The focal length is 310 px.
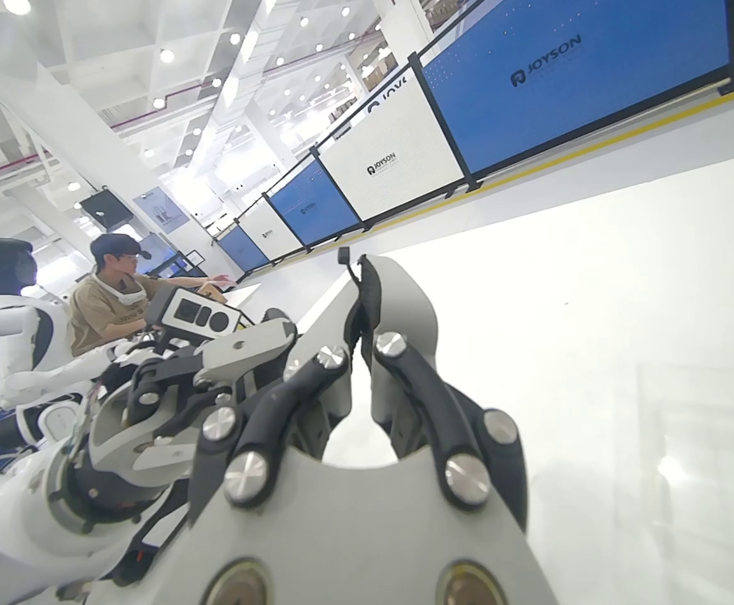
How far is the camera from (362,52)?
20.126 feet

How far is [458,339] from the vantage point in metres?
0.356

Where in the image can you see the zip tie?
(345, 253)

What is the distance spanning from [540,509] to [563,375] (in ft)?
0.346

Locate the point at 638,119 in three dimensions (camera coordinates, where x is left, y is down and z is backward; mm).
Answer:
(-1567, -1052, -1577)

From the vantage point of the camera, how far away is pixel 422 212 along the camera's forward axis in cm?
247.7

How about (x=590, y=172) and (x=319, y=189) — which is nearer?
(x=590, y=172)

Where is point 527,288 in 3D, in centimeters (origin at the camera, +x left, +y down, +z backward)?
(-19.6, -1.7, -34.8)

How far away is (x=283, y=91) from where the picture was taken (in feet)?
19.128

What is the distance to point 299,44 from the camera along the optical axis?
5.713 m

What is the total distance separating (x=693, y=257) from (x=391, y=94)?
93.43 inches

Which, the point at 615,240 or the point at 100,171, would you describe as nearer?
the point at 615,240

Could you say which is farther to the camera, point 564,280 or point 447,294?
point 447,294

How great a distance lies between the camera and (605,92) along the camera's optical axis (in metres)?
1.580

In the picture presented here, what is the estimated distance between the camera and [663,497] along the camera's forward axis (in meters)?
0.166

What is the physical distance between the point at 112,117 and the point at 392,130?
19.100 ft

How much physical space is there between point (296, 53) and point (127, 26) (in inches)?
118.21

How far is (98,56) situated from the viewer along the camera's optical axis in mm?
4008
